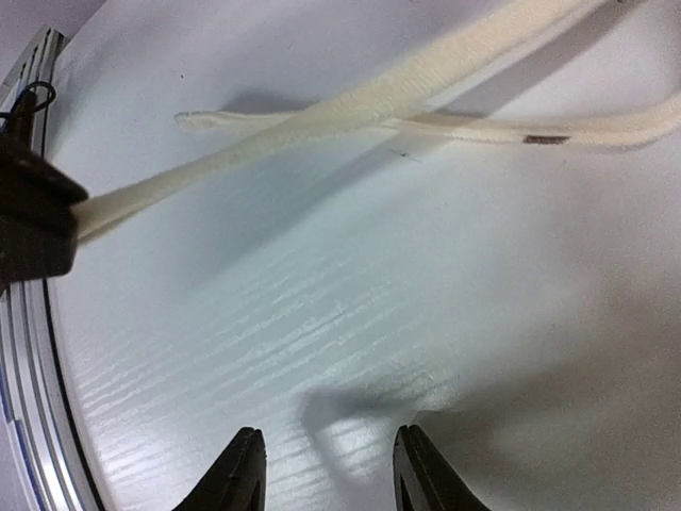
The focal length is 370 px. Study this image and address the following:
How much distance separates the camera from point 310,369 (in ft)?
0.364

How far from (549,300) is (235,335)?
0.332ft

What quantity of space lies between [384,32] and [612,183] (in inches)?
3.91

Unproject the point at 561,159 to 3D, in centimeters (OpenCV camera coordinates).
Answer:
(6.9, -2.9, 9.3)

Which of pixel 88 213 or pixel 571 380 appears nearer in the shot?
pixel 88 213

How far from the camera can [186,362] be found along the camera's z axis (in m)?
0.130

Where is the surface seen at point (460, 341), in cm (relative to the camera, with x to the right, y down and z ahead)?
(3.5, 2.4, 9.6)

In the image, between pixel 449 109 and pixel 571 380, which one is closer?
pixel 571 380

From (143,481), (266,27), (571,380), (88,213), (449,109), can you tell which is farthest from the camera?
(266,27)

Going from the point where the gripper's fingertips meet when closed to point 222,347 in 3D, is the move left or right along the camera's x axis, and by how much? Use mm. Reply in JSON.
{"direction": "left", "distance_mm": 39}

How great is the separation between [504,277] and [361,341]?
4.6 centimetres

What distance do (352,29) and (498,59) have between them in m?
0.060

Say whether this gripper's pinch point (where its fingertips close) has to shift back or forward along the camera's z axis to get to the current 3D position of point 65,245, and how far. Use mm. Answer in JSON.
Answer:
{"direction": "back", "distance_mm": 39}

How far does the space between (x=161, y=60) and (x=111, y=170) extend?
0.072 metres

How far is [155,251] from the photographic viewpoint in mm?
147

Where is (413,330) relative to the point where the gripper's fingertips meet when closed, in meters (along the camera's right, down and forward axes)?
(0.024, -0.031, 0.008)

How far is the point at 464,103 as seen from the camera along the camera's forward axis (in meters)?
0.108

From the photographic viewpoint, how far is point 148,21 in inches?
8.00

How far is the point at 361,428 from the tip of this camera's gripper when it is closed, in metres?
0.012

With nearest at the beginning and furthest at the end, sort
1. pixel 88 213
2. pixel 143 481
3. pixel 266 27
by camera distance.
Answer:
pixel 88 213
pixel 143 481
pixel 266 27

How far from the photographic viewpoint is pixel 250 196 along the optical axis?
0.132 metres

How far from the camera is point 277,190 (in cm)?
12.8

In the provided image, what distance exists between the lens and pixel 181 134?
0.509 feet

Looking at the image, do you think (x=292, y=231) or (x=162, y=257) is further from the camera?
(x=162, y=257)

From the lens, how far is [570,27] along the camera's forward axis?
0.317ft

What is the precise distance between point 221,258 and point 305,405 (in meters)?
0.061

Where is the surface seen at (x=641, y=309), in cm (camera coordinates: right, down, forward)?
(8.7, 1.5, 7.7)
